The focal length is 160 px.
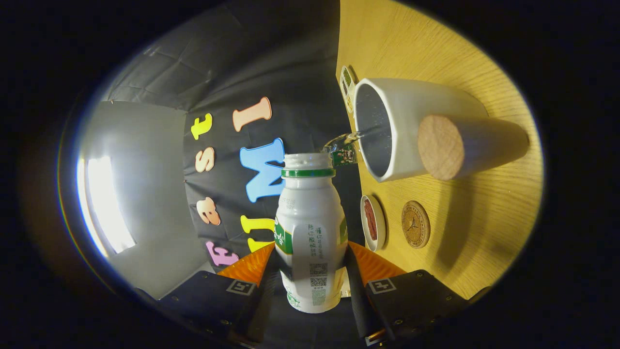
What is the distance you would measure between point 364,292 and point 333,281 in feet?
0.158

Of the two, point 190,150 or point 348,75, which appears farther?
point 190,150

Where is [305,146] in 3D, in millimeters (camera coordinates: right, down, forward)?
(-47, -195, 764)

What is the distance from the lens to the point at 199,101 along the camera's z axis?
0.788 m

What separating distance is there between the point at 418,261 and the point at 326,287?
0.183m

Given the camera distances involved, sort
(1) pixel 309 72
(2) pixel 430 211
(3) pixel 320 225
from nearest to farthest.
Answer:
1. (3) pixel 320 225
2. (2) pixel 430 211
3. (1) pixel 309 72

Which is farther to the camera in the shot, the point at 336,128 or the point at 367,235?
the point at 336,128

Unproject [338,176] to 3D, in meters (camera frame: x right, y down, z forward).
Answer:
(0.108, -0.022, 0.745)

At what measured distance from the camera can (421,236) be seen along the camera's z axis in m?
0.184

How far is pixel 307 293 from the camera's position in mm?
101

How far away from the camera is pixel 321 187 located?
102mm

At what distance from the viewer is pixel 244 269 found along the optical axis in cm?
8.2

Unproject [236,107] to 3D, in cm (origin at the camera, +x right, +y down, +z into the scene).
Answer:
(-48.1, -51.0, 78.7)

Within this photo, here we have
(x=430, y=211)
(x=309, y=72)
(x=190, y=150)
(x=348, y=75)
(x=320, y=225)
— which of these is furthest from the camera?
(x=190, y=150)

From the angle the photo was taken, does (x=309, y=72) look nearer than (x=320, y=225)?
No

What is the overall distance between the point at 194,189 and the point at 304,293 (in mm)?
1159

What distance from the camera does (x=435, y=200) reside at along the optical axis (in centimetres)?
15.4

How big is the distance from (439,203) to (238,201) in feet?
3.027

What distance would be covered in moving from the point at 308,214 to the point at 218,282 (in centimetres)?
7.5

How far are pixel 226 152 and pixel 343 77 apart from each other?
2.535 feet

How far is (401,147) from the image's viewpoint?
8.6cm

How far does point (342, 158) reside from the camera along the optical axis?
406 millimetres

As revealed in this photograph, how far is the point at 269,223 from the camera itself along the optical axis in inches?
32.35
